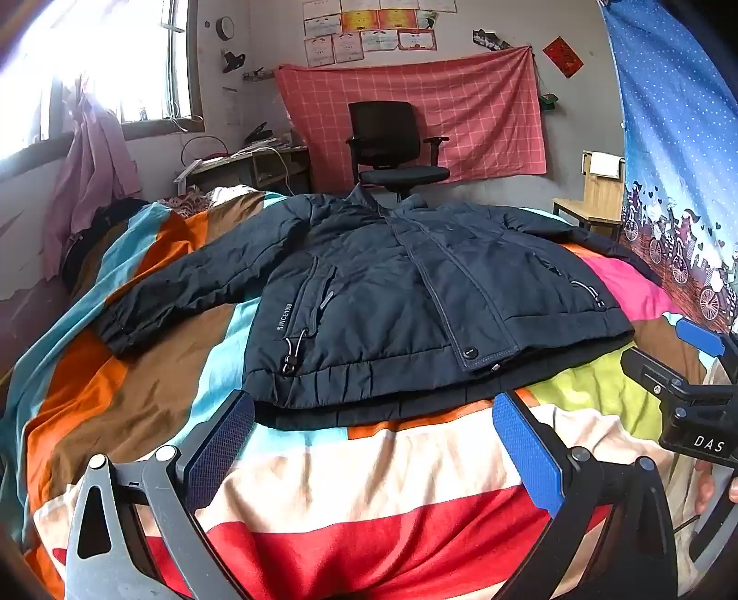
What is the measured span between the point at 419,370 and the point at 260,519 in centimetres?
19.8

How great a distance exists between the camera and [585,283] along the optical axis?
338 mm

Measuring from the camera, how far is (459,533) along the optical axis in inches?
5.69

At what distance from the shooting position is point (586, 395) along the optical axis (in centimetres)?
21.7

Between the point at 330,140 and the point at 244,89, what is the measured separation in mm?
746

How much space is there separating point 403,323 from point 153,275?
0.459 m

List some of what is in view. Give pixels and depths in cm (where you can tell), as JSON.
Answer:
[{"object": "bed", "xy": [369, 485], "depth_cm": 17.7}, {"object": "blue printed curtain", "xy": [683, 185]}]

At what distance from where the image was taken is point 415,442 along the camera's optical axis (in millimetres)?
209

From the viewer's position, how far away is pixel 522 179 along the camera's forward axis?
71.15 inches

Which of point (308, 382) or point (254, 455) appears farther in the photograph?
point (308, 382)

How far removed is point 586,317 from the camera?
0.280 m

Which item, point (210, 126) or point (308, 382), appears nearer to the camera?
point (308, 382)

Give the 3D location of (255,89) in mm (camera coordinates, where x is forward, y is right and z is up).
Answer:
(1416, -836, 1568)

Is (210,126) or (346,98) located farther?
(346,98)

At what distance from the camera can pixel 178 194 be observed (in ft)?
2.668

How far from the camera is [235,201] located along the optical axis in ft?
2.090

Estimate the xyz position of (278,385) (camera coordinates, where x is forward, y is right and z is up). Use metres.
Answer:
(0.252, -0.090, -0.072)

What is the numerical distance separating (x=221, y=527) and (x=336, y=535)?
86 millimetres
